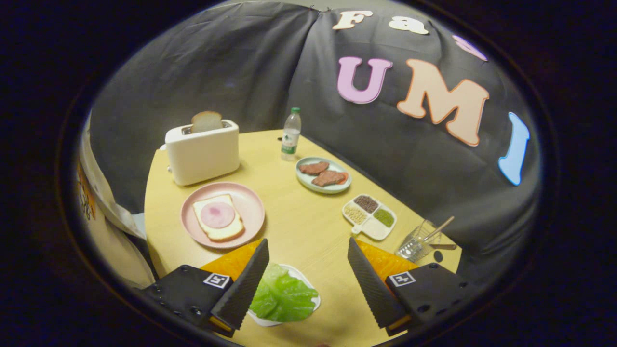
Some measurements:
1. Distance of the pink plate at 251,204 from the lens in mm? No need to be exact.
Roughly 369 mm from the viewpoint.
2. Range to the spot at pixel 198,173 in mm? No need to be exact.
Somewhere near 362 mm.
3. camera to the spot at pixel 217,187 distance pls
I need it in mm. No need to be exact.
367 mm or so.
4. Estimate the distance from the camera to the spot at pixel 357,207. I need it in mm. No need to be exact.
Around 444 mm.
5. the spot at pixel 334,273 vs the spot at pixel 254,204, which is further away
The spot at pixel 254,204 is more distant.
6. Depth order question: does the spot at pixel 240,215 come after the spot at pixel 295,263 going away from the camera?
Yes.
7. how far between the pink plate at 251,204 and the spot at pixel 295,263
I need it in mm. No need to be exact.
Just about 195 mm.
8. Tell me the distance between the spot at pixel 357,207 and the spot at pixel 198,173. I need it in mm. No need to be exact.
I get 476 mm.
